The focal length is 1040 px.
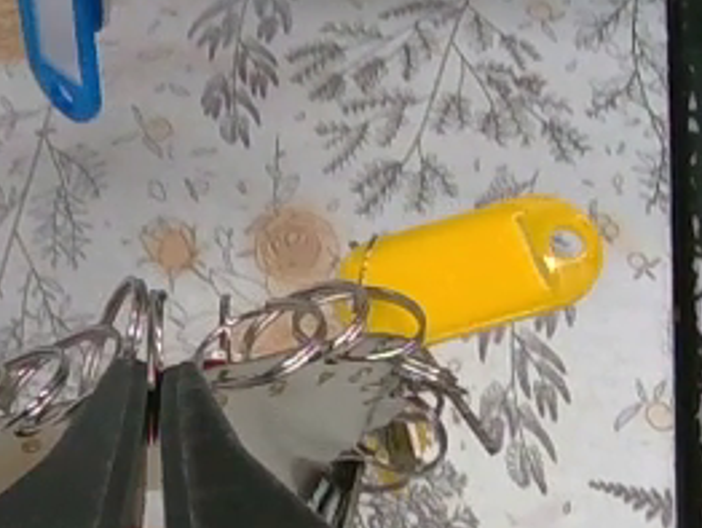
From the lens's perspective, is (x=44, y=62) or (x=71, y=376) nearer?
(x=71, y=376)

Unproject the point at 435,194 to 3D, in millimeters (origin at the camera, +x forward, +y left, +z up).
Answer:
(343, -26, 22)

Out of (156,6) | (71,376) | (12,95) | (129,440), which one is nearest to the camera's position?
(129,440)

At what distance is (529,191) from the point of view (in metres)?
0.35

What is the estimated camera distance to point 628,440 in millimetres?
304

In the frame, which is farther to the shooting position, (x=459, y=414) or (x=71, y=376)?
(x=459, y=414)

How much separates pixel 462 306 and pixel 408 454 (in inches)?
1.07

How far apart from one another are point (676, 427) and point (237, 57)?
185mm

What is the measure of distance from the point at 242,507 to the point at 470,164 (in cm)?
26.9

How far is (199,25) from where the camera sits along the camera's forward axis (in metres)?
0.37

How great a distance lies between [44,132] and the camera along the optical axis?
1.117 feet

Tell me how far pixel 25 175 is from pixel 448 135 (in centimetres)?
14.1

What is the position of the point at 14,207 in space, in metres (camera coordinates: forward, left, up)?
(0.323, 0.108, 0.018)

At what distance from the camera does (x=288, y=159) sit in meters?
0.34

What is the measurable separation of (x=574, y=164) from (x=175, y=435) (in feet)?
0.87

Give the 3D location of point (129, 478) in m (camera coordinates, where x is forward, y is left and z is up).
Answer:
(0.101, 0.022, -0.021)

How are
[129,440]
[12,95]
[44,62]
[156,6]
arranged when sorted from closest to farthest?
[129,440] < [44,62] < [12,95] < [156,6]

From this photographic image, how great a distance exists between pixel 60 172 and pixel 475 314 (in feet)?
0.62

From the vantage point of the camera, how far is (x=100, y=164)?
33.5 cm

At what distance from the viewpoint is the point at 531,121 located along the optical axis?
1.194 feet

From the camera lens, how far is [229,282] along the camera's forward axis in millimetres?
317

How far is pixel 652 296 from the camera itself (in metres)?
0.33

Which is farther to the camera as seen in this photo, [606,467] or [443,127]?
[443,127]
